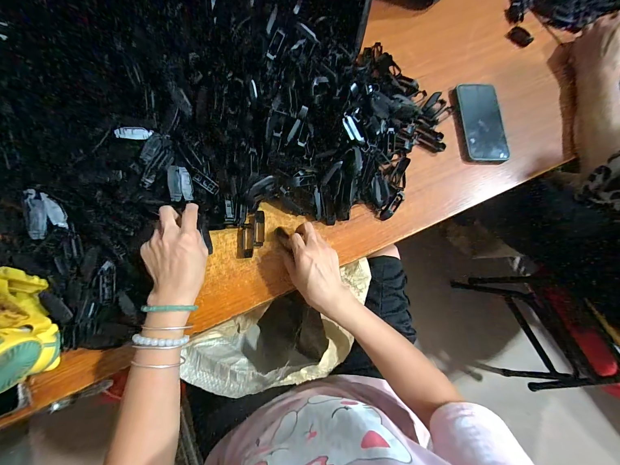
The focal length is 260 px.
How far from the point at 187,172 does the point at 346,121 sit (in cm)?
25.0

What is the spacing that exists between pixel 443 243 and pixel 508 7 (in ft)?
2.308

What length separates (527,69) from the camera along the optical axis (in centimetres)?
52.9

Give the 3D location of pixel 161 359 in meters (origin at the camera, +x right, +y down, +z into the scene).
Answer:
(-0.178, 0.152, 0.310)

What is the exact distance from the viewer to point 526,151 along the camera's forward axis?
47.6cm

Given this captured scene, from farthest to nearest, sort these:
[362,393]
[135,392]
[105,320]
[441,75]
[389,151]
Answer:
[441,75] > [389,151] > [362,393] > [105,320] > [135,392]

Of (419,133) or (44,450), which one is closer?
(419,133)

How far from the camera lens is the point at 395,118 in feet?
1.509

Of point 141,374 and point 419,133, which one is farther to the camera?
point 419,133

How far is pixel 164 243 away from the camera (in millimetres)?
309

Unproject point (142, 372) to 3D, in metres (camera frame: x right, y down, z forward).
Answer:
(-0.191, 0.160, 0.297)

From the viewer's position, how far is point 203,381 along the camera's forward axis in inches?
16.19

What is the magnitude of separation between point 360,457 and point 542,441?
42.63 inches

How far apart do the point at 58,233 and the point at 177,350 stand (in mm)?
214

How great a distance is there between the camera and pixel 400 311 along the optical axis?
51.1 cm

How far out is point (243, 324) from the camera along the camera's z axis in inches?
18.86

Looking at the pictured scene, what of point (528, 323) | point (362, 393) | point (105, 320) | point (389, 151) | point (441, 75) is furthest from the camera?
point (528, 323)

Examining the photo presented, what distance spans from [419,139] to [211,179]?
372 mm

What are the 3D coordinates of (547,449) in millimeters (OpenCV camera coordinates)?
(782, 716, 859)

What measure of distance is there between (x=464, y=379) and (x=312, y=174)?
93.8cm

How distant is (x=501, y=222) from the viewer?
0.816 m

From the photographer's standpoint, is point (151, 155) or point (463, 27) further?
point (463, 27)

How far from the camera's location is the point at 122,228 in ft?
1.147
